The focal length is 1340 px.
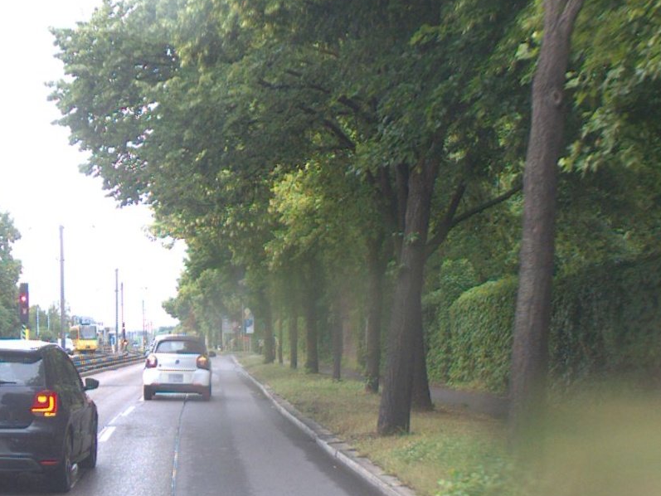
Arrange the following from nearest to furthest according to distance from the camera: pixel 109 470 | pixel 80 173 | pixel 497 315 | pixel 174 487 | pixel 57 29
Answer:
1. pixel 174 487
2. pixel 109 470
3. pixel 57 29
4. pixel 80 173
5. pixel 497 315

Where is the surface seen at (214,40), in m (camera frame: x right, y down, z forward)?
(-1.62, -2.74, 18.73)

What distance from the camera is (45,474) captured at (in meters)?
11.8

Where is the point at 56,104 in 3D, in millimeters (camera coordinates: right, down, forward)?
(-4434, -2225, 21590)

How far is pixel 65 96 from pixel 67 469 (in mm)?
11004

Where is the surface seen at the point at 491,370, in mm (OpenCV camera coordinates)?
(4013, 2930, 34056)

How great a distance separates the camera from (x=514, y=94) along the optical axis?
16875 mm

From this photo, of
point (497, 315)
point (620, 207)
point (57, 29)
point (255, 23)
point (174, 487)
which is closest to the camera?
point (174, 487)

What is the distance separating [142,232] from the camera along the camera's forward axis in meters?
53.5

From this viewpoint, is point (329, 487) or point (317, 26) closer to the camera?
point (329, 487)

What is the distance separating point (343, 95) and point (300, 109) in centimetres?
360

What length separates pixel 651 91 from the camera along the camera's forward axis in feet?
56.3

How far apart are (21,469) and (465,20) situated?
26.7 ft

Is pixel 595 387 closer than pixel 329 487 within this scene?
No

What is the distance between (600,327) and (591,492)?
15.3 metres

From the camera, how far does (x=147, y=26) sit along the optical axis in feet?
69.4

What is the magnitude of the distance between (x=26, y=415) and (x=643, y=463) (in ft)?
20.3

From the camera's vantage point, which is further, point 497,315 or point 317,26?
point 497,315

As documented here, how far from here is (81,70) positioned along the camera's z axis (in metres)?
21.0

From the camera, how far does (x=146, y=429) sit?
2173cm

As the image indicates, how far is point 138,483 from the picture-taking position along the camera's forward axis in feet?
45.0

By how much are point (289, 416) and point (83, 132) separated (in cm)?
672

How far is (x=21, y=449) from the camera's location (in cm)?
1165
